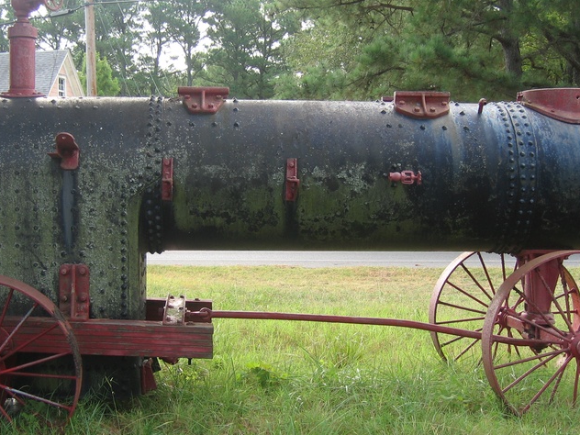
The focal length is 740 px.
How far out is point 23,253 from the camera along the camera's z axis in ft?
14.2

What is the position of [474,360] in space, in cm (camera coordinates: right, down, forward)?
(145, 112, 590)

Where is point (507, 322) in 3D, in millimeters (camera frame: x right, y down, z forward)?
(1521, 736, 5259)

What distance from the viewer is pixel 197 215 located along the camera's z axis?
14.9 feet

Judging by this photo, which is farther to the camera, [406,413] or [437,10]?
[437,10]

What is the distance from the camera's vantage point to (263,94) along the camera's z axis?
105 feet

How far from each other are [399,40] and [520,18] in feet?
6.91

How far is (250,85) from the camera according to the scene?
32.1 meters

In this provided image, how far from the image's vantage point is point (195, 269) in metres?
12.4

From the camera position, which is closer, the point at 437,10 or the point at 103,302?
the point at 103,302

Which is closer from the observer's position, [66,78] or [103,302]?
[103,302]

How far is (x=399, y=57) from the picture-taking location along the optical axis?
1347 cm

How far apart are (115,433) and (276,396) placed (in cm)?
124

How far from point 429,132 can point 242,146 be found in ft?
3.90

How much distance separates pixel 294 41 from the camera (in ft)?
97.3

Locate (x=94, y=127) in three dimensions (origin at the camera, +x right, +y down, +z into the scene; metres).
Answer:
(-1.17, -0.54, 4.42)

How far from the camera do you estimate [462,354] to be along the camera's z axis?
596 centimetres

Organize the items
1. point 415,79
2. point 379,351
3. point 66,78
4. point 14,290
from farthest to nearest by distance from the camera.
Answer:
point 66,78
point 415,79
point 379,351
point 14,290

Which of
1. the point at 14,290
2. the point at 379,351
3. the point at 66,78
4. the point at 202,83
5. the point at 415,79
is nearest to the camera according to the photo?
the point at 14,290

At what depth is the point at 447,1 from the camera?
13.7 meters

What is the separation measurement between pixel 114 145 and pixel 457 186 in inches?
83.8

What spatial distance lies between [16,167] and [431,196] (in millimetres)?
2532

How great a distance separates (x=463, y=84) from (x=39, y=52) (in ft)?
71.8
